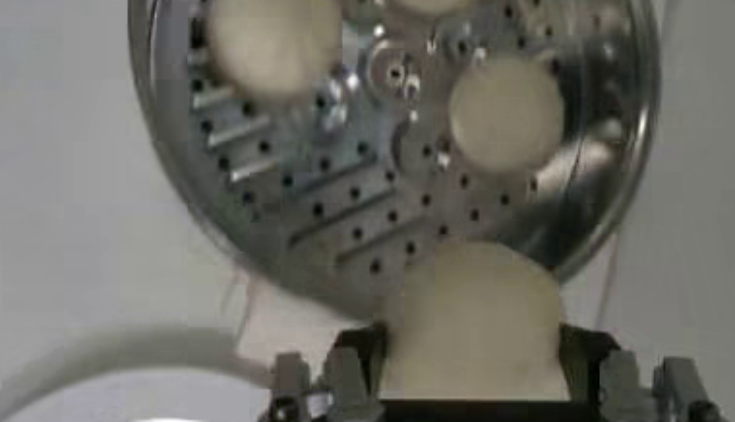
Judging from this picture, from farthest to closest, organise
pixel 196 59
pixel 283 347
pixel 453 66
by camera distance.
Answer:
1. pixel 453 66
2. pixel 196 59
3. pixel 283 347

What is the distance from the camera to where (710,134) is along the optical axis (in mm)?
538

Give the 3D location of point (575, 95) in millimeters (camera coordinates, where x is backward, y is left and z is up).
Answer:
(-414, -141, 78)

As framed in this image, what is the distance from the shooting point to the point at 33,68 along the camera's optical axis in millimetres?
481

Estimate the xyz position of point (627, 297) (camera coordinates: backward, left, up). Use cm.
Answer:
(-58.2, -24.9, -8.2)

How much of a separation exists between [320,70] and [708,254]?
1.193 ft

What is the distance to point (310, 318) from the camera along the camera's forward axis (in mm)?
322

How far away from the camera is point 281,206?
0.380 meters

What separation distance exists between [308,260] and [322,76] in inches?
4.24

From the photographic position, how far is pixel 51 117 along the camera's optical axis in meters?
0.484

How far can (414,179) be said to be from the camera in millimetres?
401

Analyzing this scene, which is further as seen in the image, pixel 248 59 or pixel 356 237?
pixel 356 237

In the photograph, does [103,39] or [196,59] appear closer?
[196,59]

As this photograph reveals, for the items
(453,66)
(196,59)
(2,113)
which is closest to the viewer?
(196,59)

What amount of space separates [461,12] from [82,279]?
0.331 meters

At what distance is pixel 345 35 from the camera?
386 millimetres

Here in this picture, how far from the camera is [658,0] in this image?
62.7 centimetres

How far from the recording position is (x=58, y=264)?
48.4 centimetres

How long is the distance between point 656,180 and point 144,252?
0.462 metres

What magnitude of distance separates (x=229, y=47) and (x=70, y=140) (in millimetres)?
205

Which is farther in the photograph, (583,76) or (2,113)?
(2,113)

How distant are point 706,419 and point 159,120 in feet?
0.896

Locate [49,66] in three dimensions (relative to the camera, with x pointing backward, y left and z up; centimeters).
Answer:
(-48.4, 22.8, 10.5)
